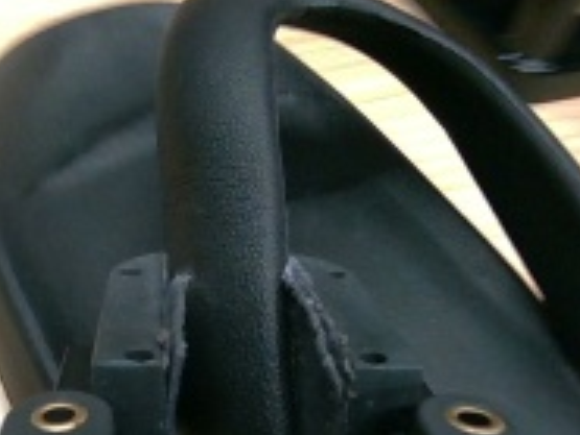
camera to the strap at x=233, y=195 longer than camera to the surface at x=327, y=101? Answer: nope
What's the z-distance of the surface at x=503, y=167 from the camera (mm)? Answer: 210 millimetres
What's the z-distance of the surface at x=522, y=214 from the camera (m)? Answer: 0.205 metres
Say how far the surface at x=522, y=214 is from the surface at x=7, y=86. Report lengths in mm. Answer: 154 millimetres
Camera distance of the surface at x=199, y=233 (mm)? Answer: 100 millimetres
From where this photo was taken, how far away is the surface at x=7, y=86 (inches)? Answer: 7.8 inches
